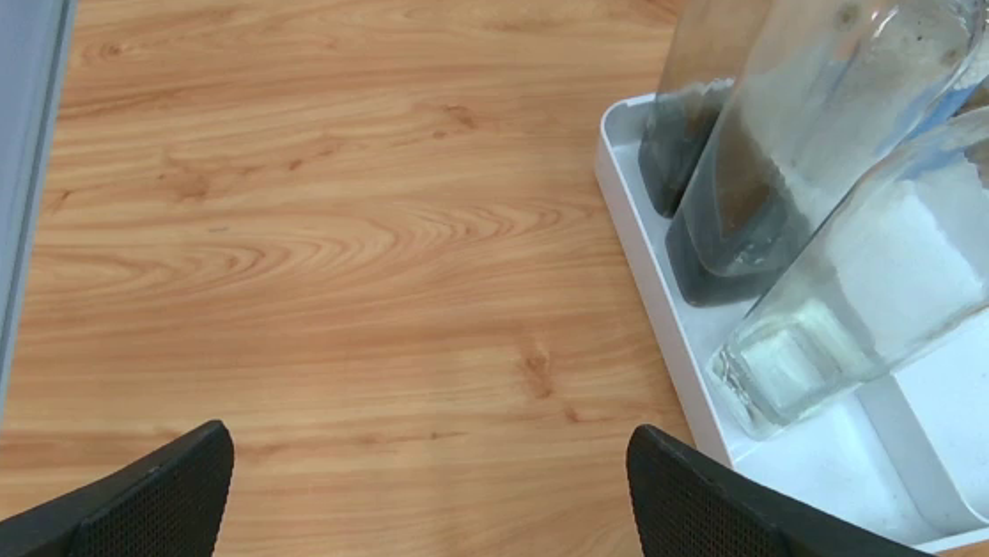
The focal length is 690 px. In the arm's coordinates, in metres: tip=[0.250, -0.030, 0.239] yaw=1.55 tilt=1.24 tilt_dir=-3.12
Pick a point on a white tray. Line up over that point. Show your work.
White tray: at (892, 460)
Where the gripper would land: (481, 550)
Offset right in the image ≈ 0.211 m
Offset up in the image ≈ 0.042 m
Image right, in the arm's axes = (cos(yaw), sin(yaw)) = (cos(1.55), sin(1.55)) = (0.021, 1.000)
Image up, in the arm's axes = (-sin(yaw), cos(yaw)) = (-1.000, 0.021)
Move = offset right × image right + offset up × image up = 0.211 × (0.021, 1.000) + 0.042 × (-1.000, 0.021) = (-0.038, 0.212) m
Target = tip + move = (0.250, -0.030) + (-0.038, 0.212) = (0.212, 0.182) m
Length of the move = √((-0.038)² + 0.212²) = 0.215 m
Lined up to begin with (within 0.02 m)? 0.215 ≥ 0.02, so no
